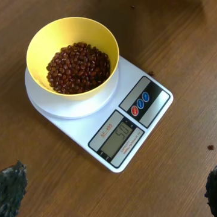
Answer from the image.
### Camera view: the scale at (108, 129) left or right of the gripper?
left

### Please report the distance between the lens and the scale at (108, 129). A rough figure will do. Say it as you would aloud.
twenty-nine centimetres

